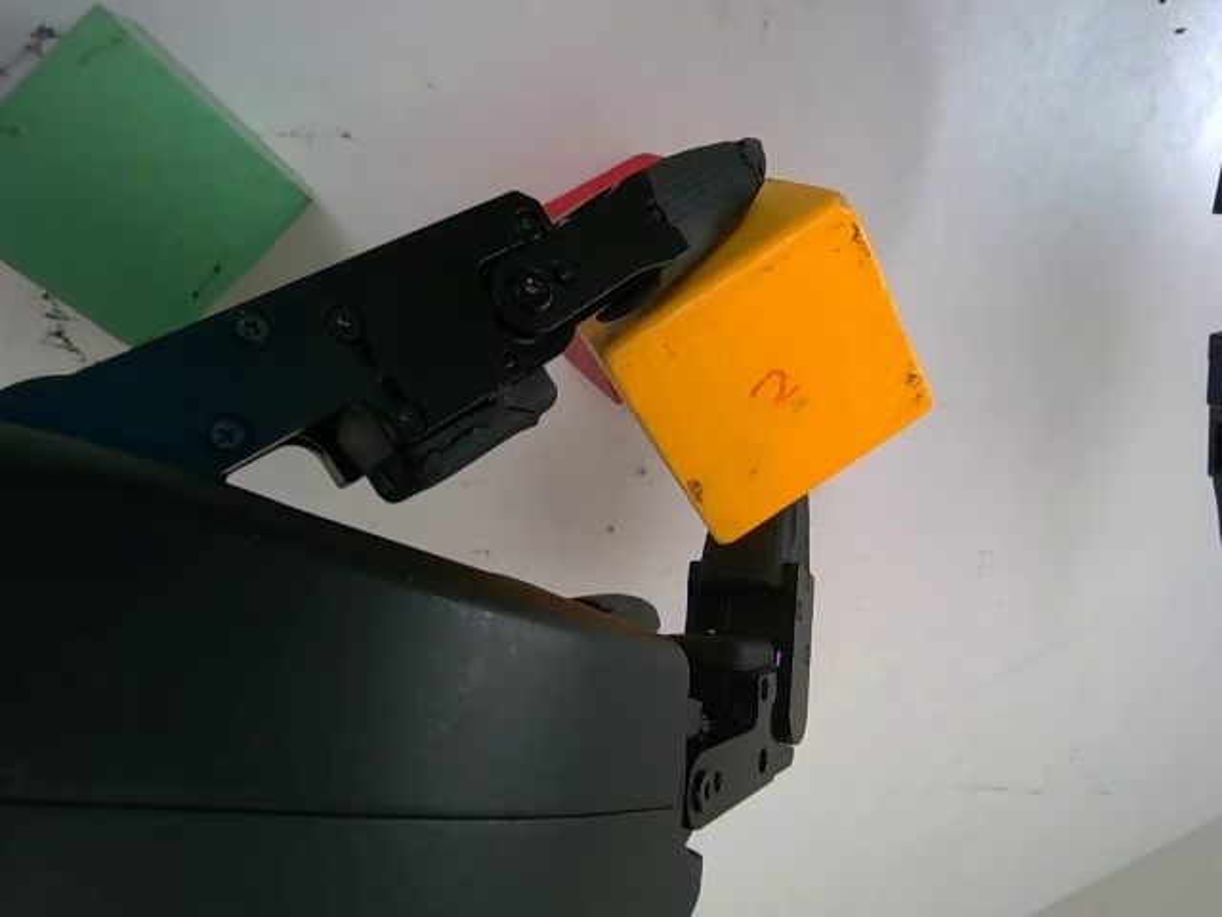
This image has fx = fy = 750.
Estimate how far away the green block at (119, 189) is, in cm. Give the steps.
Actual size ≈ 4.8 cm
Edge pixels: (34, 282), (207, 96)
Apparent size = √((207 − 34)² + (282 − 96)²) = 254 px
Depth = focal length × actual size / apparent size = 750 × 4.8 / 254 = 14.2 cm
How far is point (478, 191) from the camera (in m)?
0.213
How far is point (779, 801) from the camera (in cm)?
40.9
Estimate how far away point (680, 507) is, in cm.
29.5
